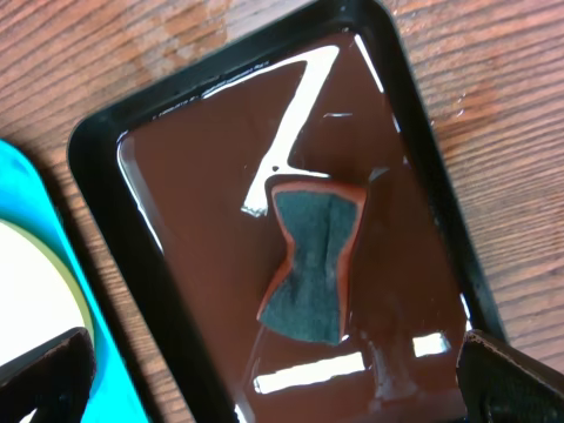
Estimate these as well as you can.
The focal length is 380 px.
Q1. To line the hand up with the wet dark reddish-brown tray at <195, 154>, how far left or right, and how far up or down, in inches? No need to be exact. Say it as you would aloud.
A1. left by two inches, up by zero inches

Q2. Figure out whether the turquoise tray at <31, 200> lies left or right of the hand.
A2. left

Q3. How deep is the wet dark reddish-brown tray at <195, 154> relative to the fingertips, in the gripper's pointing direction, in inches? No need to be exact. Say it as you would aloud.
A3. six inches

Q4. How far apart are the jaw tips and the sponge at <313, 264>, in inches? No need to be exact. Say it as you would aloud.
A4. five inches

